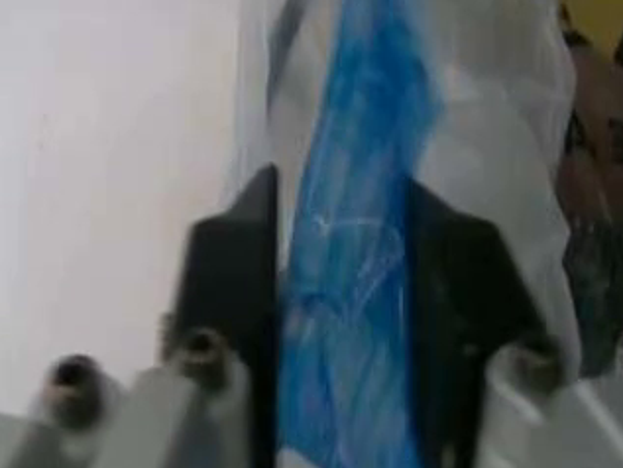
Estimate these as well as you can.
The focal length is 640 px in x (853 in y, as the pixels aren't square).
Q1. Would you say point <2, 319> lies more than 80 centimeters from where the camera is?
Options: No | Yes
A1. No

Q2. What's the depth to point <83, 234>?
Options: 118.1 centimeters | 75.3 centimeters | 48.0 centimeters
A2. 48.0 centimeters

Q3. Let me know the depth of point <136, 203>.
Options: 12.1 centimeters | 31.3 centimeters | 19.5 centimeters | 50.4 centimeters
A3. 50.4 centimeters

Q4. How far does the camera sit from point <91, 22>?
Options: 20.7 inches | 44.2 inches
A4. 20.7 inches

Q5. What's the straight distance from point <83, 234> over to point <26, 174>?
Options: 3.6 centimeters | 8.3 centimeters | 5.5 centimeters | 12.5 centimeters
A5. 5.5 centimeters

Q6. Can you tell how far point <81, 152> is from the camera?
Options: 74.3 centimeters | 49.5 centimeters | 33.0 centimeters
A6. 49.5 centimeters

